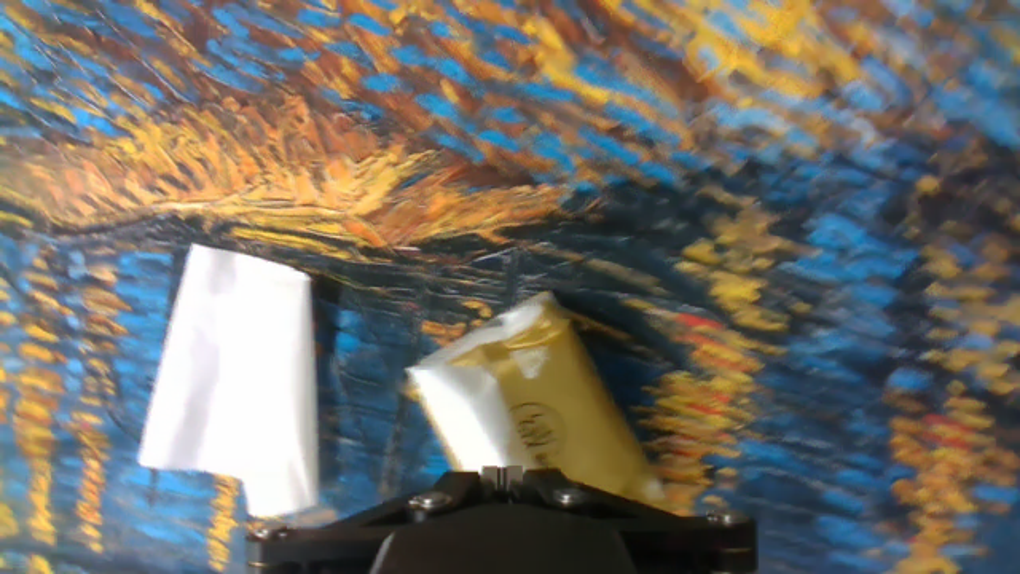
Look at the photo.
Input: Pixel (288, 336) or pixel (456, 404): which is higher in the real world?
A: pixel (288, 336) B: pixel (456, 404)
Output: B
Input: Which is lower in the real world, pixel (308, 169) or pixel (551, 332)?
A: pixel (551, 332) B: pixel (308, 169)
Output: B
